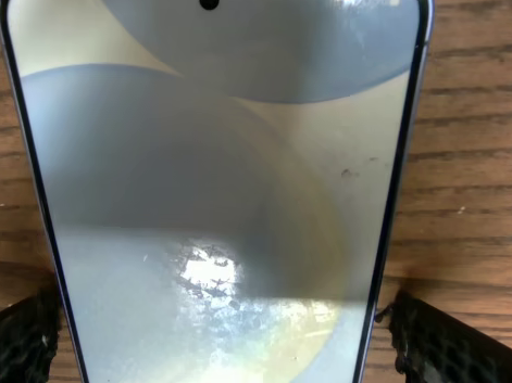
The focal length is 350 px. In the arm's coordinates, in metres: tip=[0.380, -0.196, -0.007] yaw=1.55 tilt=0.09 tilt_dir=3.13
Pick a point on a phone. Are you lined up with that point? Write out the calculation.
Phone: at (217, 104)
Where the gripper would land: (225, 313)
Gap right in the image ≈ -0.001 m
Gap up in the image ≈ 0.057 m
Image right, in the arm's axes = (cos(yaw), sin(yaw)) = (cos(1.55), sin(1.55)) = (0.021, 1.000)
Image up, in the arm's axes = (-sin(yaw), cos(yaw)) = (-1.000, 0.021)
Move = gap right × image right + gap up × image up = -0.001 × (0.021, 1.000) + 0.057 × (-1.000, 0.021) = (-0.057, 0.000) m
New position = tip + move = (0.380, -0.196) + (-0.057, 0.000) = (0.323, -0.196) m
Length of the move = √((-0.057)² + 0.000²) = 0.057 m
Lined up (within 0.02 m)? 0.057 ≥ 0.02, so no
